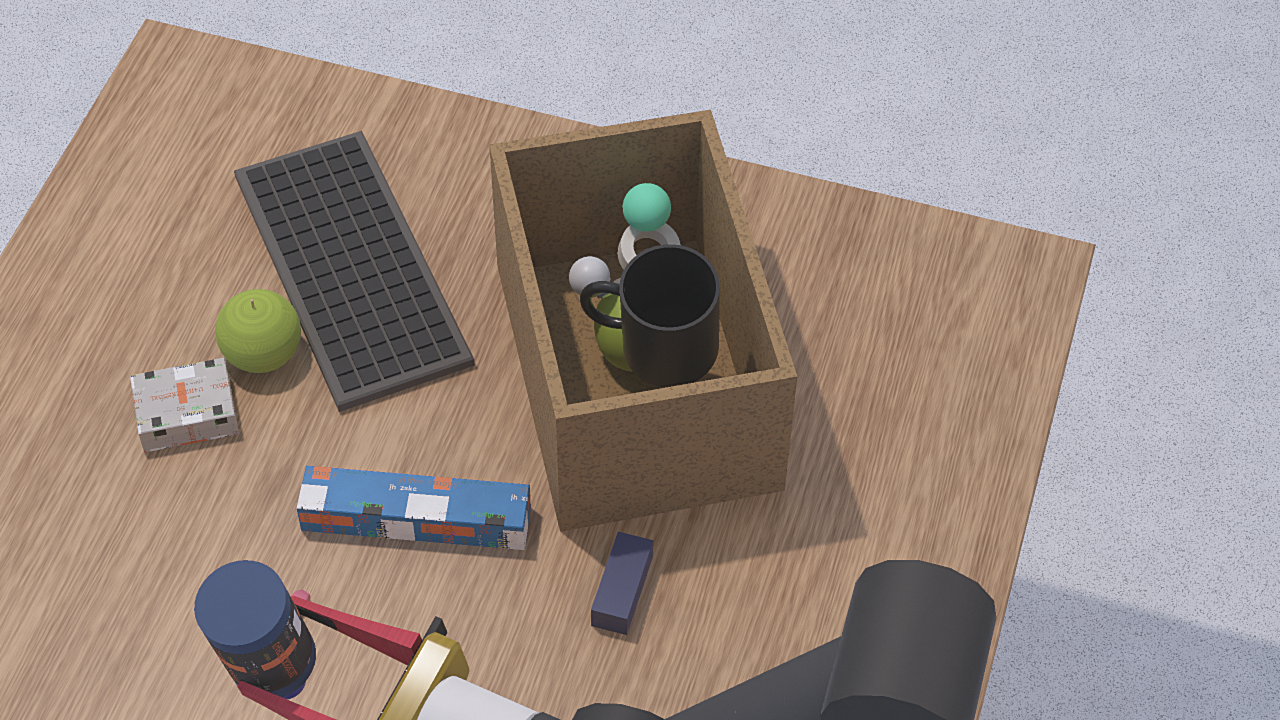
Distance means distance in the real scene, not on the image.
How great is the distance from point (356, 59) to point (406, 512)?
1366 millimetres

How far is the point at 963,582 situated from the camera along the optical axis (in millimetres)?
1377

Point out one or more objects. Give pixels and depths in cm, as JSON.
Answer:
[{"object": "box", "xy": [414, 507], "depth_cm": 192.5}]

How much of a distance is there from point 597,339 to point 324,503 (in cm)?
28.6

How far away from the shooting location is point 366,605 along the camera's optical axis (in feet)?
6.270

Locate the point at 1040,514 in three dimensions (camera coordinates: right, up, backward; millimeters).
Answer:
(480, -185, -2725)

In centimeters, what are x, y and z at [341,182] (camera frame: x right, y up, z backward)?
(-28.5, 16.9, -216.6)

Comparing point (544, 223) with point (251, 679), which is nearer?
point (251, 679)

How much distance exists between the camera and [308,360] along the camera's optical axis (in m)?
2.062

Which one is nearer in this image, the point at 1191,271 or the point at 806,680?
the point at 806,680

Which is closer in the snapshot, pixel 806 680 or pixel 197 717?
pixel 806 680

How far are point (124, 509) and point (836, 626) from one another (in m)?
0.621

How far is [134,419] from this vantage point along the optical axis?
2021mm

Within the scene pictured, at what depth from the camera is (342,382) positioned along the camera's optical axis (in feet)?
6.649

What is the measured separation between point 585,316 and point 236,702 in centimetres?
48.5

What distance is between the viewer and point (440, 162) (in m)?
2.204

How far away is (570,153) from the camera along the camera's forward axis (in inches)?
79.04

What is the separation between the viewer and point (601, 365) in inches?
81.02
